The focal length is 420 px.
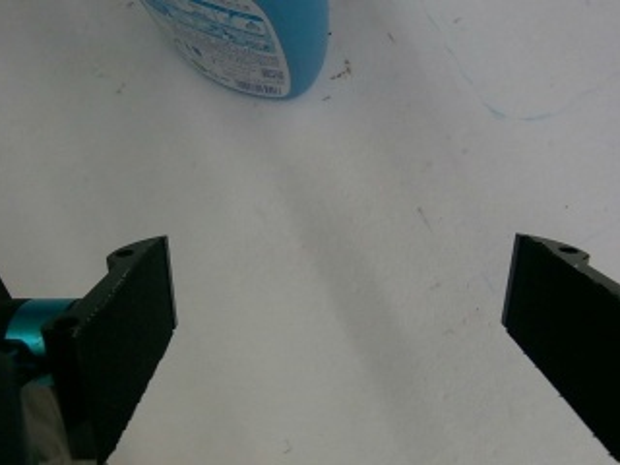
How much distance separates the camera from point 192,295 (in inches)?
9.70

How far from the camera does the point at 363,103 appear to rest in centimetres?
24.6

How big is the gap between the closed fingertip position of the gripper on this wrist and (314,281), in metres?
0.136

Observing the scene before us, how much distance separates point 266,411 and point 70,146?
0.197 metres

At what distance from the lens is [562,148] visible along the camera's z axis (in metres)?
0.248

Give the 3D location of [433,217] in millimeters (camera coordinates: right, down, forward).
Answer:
(71, -8, 247)

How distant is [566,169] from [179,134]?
227 millimetres

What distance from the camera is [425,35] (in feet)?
0.808

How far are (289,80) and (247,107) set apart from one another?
44 millimetres

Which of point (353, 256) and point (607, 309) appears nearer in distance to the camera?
point (607, 309)

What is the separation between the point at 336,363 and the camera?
0.247 meters

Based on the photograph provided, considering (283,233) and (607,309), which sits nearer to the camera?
(607,309)

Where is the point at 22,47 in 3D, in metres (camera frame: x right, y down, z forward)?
(-0.175, -0.112, 0.247)

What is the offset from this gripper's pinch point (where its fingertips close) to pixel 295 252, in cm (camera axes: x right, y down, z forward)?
(-1.3, 0.5, 13.4)

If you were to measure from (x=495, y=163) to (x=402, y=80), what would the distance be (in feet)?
0.237

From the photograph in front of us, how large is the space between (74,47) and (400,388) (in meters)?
0.281

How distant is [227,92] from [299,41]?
81 millimetres

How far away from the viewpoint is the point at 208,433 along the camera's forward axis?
24.6cm

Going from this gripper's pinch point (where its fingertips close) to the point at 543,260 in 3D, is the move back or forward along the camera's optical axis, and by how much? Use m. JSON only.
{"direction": "back", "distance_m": 0.023}

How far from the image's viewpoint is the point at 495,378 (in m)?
0.249

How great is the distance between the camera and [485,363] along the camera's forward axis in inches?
9.78

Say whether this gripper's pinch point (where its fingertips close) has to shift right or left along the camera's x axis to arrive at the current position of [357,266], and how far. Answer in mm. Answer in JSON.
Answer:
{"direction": "right", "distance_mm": 23}

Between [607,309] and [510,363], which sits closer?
[607,309]

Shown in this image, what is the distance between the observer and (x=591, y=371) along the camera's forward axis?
3.03 inches

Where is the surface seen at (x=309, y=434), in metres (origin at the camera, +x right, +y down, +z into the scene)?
(-0.001, 0.119, 0.247)
